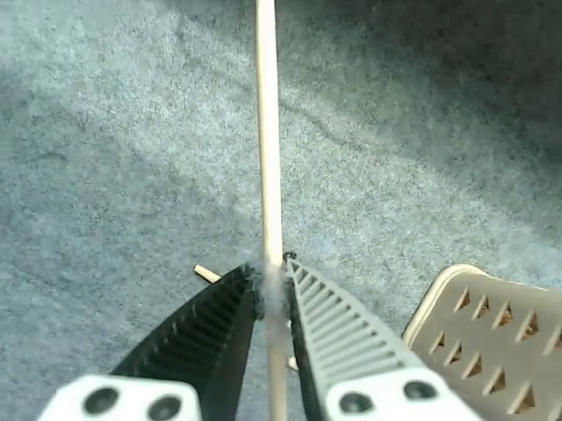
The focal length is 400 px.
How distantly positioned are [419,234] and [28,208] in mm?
222

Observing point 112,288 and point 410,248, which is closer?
point 112,288

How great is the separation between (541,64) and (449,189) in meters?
0.10

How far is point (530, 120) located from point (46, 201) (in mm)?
290

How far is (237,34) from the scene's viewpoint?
22.8 centimetres

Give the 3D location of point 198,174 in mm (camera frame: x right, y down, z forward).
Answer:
(-46, -20, 225)

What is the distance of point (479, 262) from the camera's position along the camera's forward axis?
24.6cm

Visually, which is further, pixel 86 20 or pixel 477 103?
pixel 477 103

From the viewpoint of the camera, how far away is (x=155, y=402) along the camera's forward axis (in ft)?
0.24

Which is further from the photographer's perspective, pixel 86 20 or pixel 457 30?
pixel 457 30

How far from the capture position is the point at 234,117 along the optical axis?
0.23 m

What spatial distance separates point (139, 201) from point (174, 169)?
2.6cm

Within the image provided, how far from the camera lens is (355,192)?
23.6 centimetres

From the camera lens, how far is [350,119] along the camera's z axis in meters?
0.24

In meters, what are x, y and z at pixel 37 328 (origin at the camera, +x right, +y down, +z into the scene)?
(-0.131, 0.064, 0.215)

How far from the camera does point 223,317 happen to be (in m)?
0.10

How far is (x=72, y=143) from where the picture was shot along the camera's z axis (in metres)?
0.22
